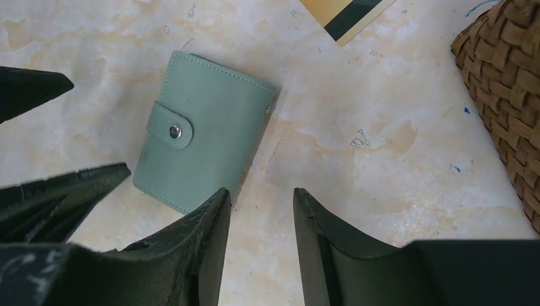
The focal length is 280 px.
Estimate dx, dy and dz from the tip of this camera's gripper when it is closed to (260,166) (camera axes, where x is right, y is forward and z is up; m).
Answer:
(-0.003, 0.049, 0.012)

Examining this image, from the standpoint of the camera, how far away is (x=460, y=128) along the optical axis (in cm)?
16.0

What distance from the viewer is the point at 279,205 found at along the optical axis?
0.20 metres

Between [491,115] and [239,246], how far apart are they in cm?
17.5

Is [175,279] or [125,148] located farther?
[125,148]

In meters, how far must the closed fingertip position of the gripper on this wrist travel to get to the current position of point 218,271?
0.05

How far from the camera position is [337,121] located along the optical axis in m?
0.18

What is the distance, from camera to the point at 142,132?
0.738 ft

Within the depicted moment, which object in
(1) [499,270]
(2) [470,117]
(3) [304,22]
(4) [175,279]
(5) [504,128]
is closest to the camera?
(1) [499,270]

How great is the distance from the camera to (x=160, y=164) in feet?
0.65

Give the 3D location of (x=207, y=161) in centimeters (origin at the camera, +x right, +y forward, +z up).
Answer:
(-4.3, 18.7, -0.5)

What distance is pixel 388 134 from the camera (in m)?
0.17

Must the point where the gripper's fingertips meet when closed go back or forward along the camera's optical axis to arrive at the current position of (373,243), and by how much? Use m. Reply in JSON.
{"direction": "back", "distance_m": 0.073}

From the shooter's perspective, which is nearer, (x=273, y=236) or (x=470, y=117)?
(x=470, y=117)

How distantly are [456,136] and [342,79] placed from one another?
76mm

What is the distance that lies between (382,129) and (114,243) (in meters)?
0.24

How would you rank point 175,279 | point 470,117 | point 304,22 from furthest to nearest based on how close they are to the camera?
point 304,22 > point 470,117 > point 175,279

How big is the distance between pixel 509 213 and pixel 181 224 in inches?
7.02

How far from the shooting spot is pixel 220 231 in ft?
0.36

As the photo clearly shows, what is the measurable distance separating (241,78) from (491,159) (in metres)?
0.16

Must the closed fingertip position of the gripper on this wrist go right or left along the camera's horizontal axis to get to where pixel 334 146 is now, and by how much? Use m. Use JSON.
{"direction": "right", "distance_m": 0.047}

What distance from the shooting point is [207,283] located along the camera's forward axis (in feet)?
0.29

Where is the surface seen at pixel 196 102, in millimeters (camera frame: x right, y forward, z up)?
(-50, 187, 35)

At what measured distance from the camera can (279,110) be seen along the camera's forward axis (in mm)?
191

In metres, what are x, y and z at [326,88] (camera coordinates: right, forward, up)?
(0.037, 0.181, 0.043)

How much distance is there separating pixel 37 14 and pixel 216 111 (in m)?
0.22

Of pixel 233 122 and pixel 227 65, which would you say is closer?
pixel 233 122
